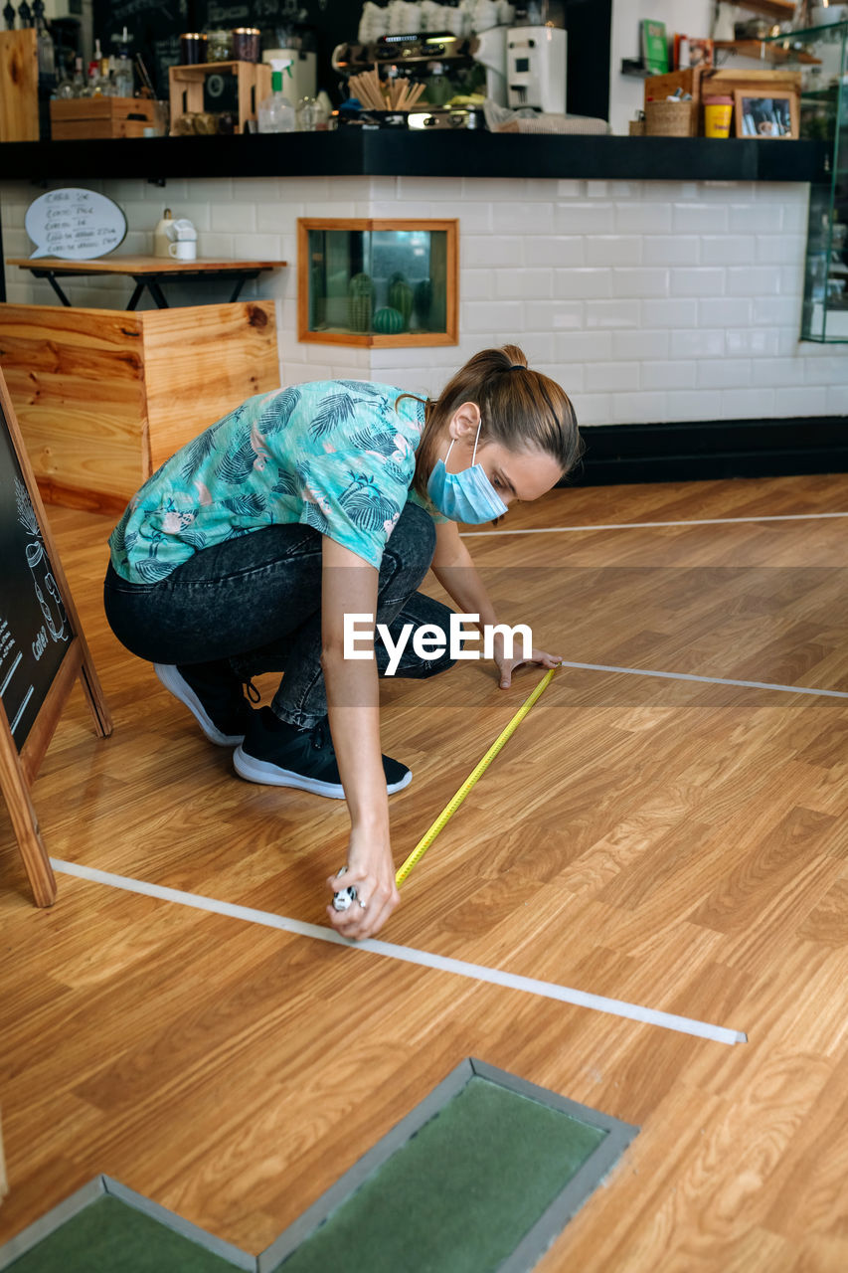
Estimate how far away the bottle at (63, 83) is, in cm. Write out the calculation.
Endpoints: (61, 67), (61, 98)
Real size ≈ 13.0 cm
Size in pixels = 98 - 67 = 31 px
Focal length ≈ 1230 px
Depth = focal length · real size / size in pixels = 1230 · 13.0 / 31 = 515.8 cm
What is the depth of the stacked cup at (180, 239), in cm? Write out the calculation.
Endpoints: (182, 218), (182, 261)
Real size ≈ 14.2 cm
Size in pixels = 261 - 218 = 43 px
Depth = focal length · real size / size in pixels = 1230 · 14.2 / 43 = 406.2 cm
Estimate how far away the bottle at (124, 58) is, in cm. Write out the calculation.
Endpoints: (124, 26), (124, 97)
Real size ≈ 29.1 cm
Size in pixels = 97 - 26 = 71 px
Depth = focal length · real size / size in pixels = 1230 · 29.1 / 71 = 504.1 cm
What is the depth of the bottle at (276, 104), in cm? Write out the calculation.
Endpoints: (277, 70), (276, 132)
Real size ≈ 21.8 cm
Size in pixels = √((277 - 276)² + (132 - 70)²) = 62 px
Depth = focal length · real size / size in pixels = 1230 · 21.8 / 62 = 432.5 cm
